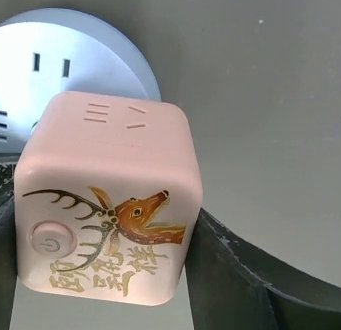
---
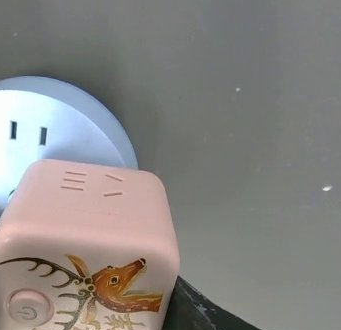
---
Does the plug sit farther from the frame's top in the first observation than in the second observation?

no

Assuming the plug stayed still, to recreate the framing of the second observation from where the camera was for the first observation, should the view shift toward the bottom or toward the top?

toward the top

